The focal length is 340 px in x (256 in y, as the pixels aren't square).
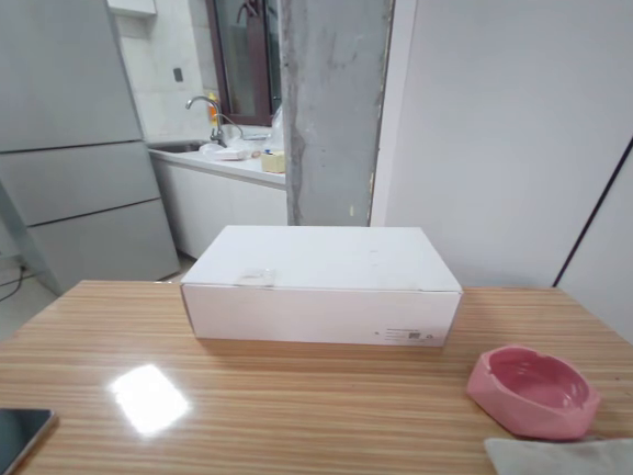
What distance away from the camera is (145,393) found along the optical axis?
390 millimetres

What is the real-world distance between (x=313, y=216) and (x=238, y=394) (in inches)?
23.34

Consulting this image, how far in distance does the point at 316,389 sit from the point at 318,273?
0.179 m

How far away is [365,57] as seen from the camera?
609 millimetres

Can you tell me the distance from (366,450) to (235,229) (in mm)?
434

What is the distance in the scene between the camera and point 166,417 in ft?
1.182

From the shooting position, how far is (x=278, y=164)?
1053mm

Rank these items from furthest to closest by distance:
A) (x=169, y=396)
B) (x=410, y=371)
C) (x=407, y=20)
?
1. (x=407, y=20)
2. (x=410, y=371)
3. (x=169, y=396)

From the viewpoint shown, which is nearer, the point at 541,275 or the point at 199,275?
the point at 199,275

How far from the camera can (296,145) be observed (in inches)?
32.06

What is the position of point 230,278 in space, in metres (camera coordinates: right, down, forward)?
(-0.111, 0.070, 0.433)

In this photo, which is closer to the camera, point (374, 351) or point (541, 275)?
point (374, 351)

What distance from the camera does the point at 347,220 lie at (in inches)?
32.10

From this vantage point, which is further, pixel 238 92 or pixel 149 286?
pixel 238 92

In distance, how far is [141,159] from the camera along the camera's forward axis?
1430mm

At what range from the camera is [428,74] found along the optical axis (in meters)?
0.606

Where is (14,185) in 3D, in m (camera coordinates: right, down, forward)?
(-1.099, -0.250, 1.195)

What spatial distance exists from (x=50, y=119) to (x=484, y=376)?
1563mm

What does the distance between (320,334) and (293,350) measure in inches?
1.90

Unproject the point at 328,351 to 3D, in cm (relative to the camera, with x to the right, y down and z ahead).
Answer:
(1.5, 20.5, 46.7)

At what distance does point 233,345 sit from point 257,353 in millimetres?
39

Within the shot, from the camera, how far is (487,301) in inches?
23.88

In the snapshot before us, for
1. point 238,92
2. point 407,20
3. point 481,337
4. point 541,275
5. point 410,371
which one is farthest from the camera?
point 238,92
